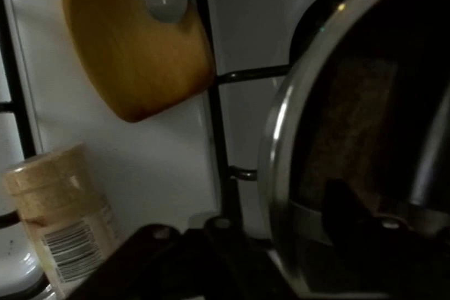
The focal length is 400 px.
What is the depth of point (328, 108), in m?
0.188
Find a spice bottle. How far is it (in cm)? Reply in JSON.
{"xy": [71, 236], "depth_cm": 19.6}
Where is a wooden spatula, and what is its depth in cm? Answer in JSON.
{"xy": [138, 72], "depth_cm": 22.4}
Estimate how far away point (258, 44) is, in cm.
27.2
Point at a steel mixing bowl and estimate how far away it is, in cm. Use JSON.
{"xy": [286, 121], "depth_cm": 13.1}
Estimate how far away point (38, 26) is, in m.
0.220
